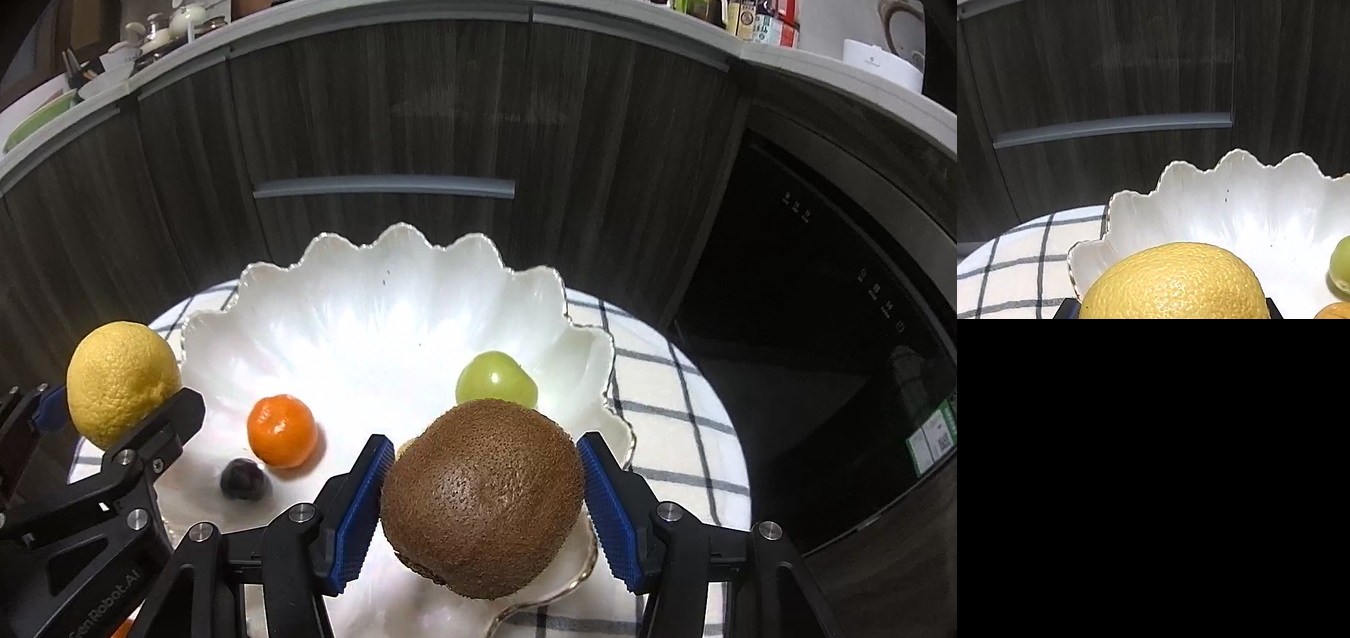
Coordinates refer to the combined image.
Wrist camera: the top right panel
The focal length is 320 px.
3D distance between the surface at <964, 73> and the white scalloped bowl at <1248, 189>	682 mm
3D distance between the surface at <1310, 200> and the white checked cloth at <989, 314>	313 mm
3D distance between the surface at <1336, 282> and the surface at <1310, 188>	97 mm
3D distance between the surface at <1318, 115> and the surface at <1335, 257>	584 mm
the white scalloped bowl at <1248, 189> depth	291 mm
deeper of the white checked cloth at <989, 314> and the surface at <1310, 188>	the surface at <1310, 188>
